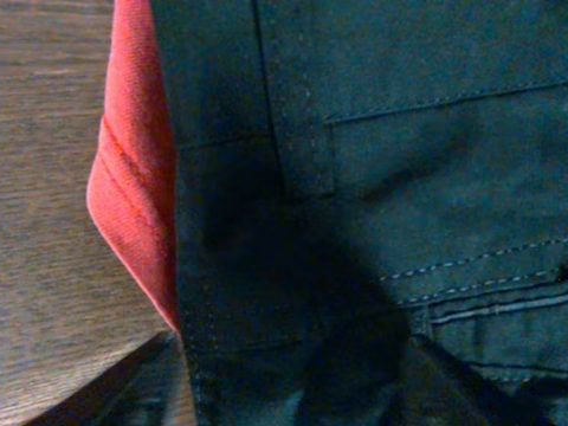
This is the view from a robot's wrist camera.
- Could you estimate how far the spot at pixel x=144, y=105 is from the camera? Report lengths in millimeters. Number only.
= 92
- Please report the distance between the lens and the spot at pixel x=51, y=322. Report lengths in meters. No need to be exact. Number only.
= 0.10
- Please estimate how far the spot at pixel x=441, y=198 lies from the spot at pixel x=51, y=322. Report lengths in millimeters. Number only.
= 105
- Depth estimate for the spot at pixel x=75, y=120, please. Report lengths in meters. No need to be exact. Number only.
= 0.10
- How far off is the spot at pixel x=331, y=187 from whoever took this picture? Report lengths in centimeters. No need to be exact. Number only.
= 9
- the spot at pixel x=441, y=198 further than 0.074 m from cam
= Yes
